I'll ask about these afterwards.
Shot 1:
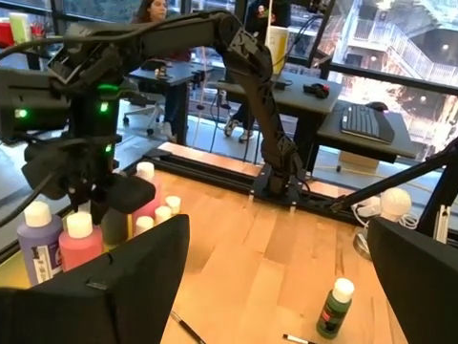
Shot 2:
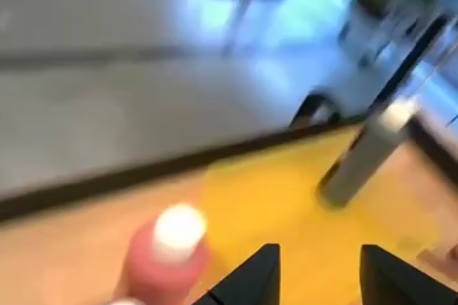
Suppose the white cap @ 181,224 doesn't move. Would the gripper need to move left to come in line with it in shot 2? Yes.
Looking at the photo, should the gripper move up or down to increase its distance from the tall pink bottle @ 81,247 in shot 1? Up.
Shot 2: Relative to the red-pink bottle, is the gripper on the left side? No.
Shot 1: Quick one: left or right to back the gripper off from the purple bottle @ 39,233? Right.
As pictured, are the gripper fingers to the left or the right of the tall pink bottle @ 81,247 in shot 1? Right.
